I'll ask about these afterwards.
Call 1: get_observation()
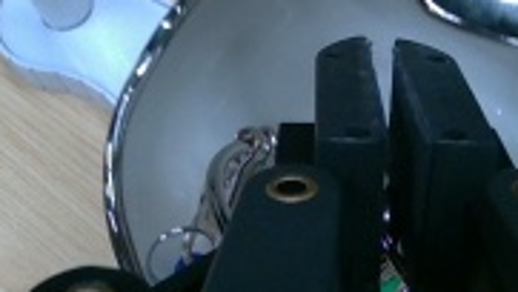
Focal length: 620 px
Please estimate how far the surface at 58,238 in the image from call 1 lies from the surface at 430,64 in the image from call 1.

169 mm

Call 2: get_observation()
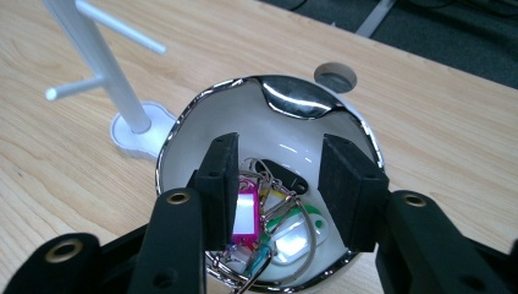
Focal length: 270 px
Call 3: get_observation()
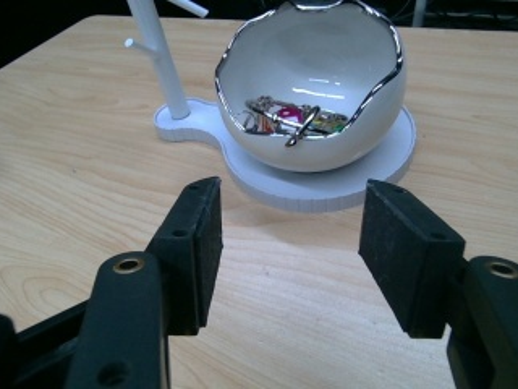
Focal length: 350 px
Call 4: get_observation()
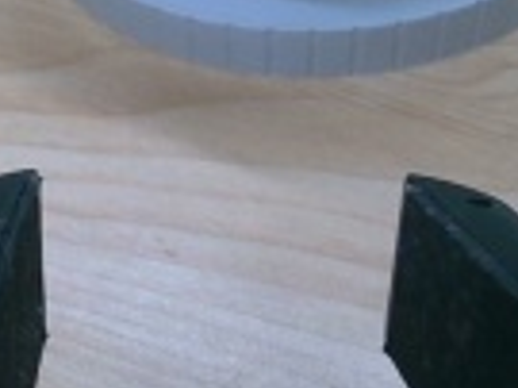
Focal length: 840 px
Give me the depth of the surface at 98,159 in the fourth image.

197 mm

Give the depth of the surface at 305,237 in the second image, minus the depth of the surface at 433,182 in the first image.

102 mm

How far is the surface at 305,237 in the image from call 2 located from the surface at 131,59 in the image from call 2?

295 mm

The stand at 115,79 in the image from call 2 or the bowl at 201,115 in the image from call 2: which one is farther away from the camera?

the stand

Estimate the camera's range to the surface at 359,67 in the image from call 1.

99 mm

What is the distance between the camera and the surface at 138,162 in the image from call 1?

150 mm

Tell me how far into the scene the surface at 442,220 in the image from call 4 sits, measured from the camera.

96 mm

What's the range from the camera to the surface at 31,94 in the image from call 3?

490 mm

